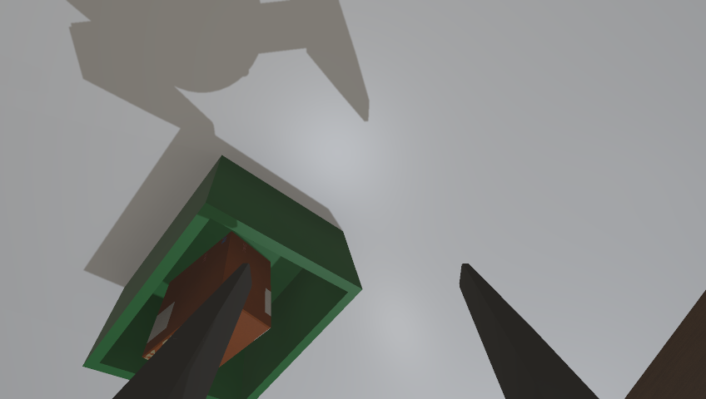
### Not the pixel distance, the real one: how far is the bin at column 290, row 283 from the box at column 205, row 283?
About 81 mm.

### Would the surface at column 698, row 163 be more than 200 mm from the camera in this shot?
Yes.

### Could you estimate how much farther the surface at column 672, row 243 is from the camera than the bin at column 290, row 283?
About 84 mm.

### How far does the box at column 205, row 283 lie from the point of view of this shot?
About 228 mm.

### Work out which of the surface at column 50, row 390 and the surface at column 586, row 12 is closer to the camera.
The surface at column 586, row 12.

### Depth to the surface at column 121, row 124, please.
About 220 mm.

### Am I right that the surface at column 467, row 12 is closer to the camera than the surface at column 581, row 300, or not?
Yes.

